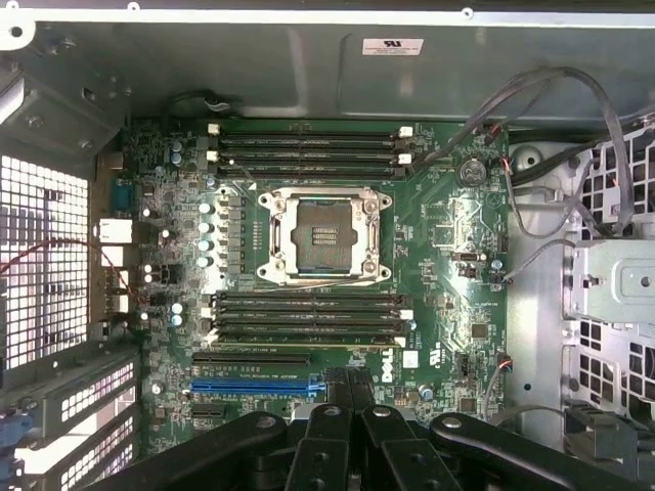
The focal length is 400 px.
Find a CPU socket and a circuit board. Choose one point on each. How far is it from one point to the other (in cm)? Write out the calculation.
CPU socket: pixel (323, 234), depth ≈ 31.0 cm
Circuit board: pixel (303, 255), depth ≈ 31.0 cm
Offset in the image plane ≈ 2.2 cm
Depth offset = 31.0 - 31.0 = 0.0 cm
Total distance = sqrt(offset in the image plane^2 + depth offset^2) = sqrt(2.2^2 + 0.0^2) = 2.2 cm
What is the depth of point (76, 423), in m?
0.231
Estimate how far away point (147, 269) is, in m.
0.301
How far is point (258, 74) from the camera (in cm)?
24.4
